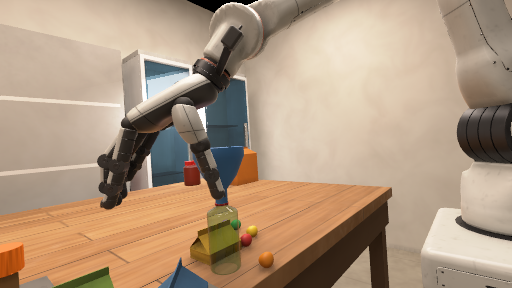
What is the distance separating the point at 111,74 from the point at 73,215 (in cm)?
133.4

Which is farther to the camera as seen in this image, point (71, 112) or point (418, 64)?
point (418, 64)

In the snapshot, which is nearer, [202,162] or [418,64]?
[202,162]

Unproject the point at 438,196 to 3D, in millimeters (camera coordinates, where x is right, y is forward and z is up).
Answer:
(1699, 2339, -489)

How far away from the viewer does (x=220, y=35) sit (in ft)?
1.288

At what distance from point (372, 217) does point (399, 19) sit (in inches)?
88.47

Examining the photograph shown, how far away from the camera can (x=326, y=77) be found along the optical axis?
9.848ft

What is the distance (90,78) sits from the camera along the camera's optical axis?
1967 mm

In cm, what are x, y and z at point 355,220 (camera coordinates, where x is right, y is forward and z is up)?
(36.4, 92.0, -28.0)

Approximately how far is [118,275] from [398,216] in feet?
8.857

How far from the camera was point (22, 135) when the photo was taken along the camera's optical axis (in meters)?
1.654

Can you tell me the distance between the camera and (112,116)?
6.806ft

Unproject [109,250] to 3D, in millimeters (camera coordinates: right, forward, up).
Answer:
(-421, 723, -306)

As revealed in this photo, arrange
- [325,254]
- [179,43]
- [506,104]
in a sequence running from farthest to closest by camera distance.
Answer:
[179,43] > [325,254] > [506,104]

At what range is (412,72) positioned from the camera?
2430 millimetres

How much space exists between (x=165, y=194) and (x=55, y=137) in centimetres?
95.9

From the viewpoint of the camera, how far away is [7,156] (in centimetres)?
159.6

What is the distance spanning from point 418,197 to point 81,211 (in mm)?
2729

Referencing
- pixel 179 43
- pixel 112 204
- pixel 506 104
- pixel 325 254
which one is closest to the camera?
pixel 112 204

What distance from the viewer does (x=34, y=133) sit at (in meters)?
1.700

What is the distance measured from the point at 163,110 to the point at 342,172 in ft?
9.265

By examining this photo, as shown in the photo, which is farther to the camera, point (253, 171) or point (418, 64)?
point (418, 64)

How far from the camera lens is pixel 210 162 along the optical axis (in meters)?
0.388
